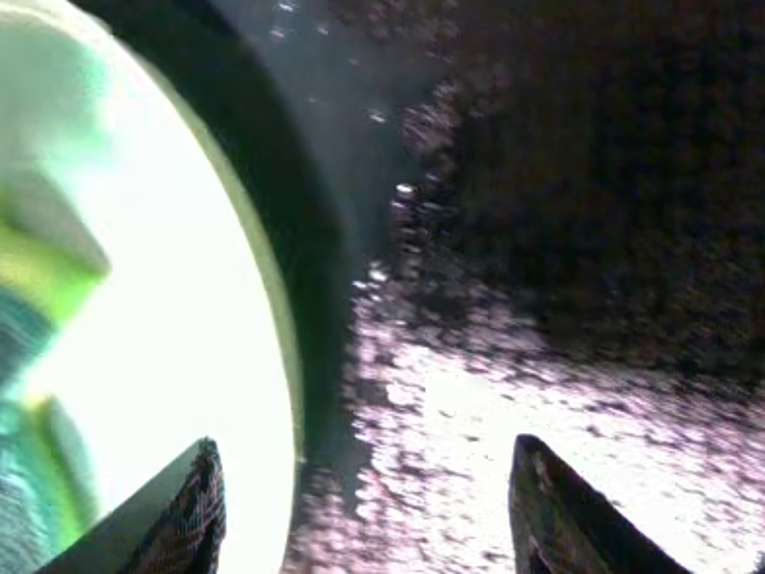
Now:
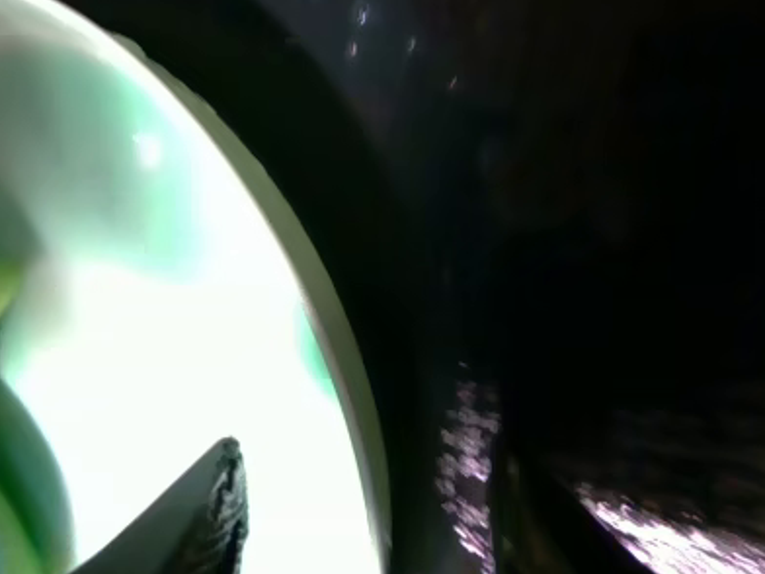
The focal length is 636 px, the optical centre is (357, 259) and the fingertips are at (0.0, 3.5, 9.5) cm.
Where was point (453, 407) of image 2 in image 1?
[351, 321]
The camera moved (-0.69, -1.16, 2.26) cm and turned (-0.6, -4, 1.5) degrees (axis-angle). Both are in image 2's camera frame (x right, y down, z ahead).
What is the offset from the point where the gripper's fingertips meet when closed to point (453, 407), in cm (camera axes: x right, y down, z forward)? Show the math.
In image 1: (351, 321)
Lens distortion: small
With the camera's turn undone = (351, 321) rotated by (0.6, 4, -1.5) degrees = (397, 314)
Disparity in y = 314 - 407 = -93 px
Pixels from centre = 314 - 259 = 55 px
Depth = (focal length * move down - pixels from centre * move ahead) / disparity = (636 * (-1.16) - 55 * 2.26) / (-93) = (-737.76 - 124.3) / (-93) = -862.06 / (-93) = 9.3 cm
Right of the camera = (x - centre x) * depth / focal length = (453 - 357) * 9.3 / 636 = 1.4 cm
Down from the camera = (y - centre y) * depth / focal length = (407 - 259) * 9.3 / 636 = 2.2 cm
From the fingertips = (right, down, depth) - fingertips = (1.4, 2.2, 9.3) - (0.0, 3.5, 9.5) = (1.4, -1.3, -0.2) cm
Is that point where the fingertips would close? maybe
